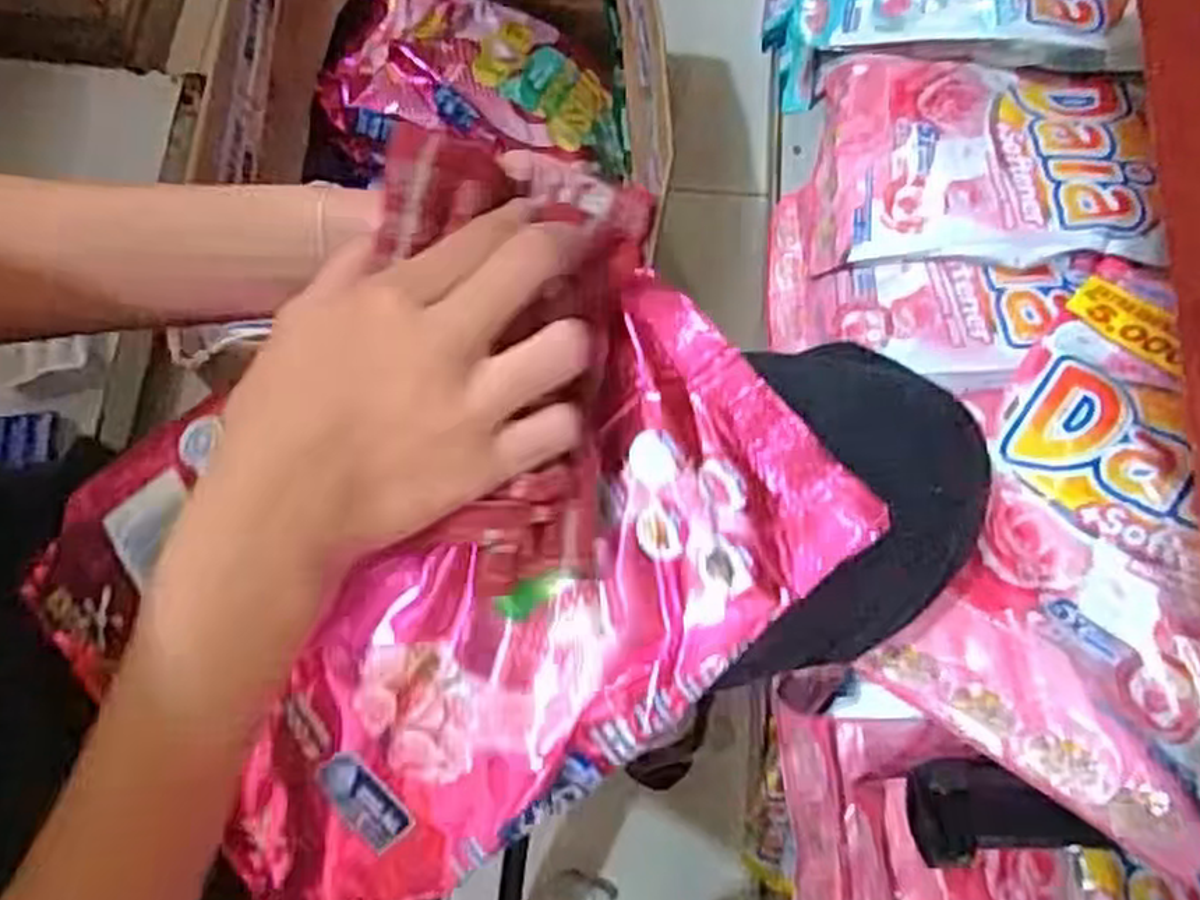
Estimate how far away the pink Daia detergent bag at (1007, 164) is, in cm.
56.9
